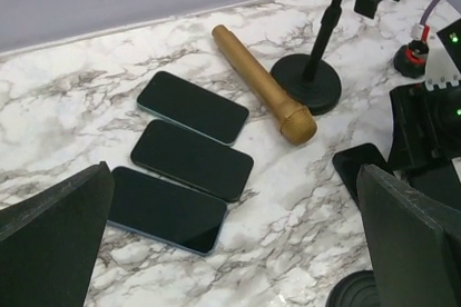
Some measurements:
Which side of the gold microphone is the phone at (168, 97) not on, left or right?
Answer: right
Starting at the gold microphone and applying the offset to the phone twice, on which side of the phone do you land, right or left?
Answer: left
